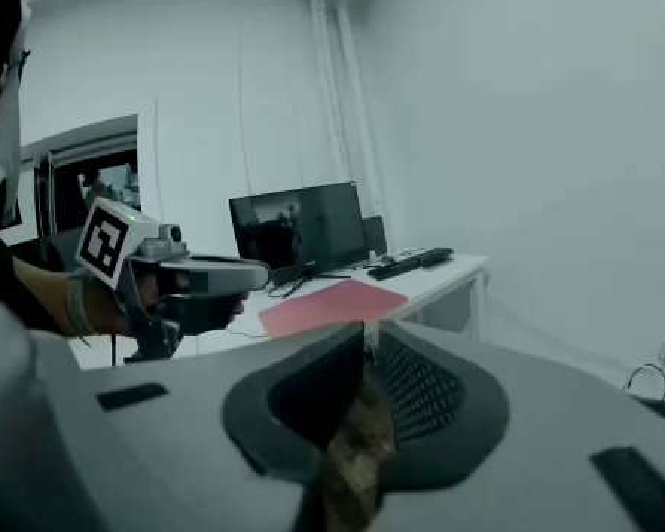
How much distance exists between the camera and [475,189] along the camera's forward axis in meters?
0.89

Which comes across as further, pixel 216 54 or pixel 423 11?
pixel 216 54

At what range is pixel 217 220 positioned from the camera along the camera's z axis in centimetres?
112.6

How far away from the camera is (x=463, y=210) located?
992 millimetres

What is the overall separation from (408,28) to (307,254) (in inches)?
57.46

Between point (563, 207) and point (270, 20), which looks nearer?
point (563, 207)

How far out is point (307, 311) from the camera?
84.3 centimetres

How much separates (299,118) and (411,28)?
0.89 m

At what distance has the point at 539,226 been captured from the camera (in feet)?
2.22

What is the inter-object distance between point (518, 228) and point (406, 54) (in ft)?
3.92

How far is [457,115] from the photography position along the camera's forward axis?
0.82 meters

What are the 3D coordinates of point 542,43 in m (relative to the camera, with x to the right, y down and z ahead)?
(0.762, -0.800, 0.344)

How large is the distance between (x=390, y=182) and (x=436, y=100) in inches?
23.61

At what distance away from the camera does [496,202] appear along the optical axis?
817 mm

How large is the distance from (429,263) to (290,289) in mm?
681

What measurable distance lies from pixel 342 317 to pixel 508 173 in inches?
35.16

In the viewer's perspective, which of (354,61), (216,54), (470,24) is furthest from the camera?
(354,61)

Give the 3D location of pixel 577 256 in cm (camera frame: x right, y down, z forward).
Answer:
(92.3, 1.9, 56.5)

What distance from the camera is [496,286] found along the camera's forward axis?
3.118 ft

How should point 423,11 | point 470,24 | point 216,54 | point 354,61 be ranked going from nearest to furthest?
point 470,24 < point 423,11 < point 216,54 < point 354,61

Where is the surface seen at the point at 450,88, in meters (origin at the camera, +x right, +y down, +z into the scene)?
(0.563, -0.869, 0.789)

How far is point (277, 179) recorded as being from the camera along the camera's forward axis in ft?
3.93

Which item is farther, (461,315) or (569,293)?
(461,315)
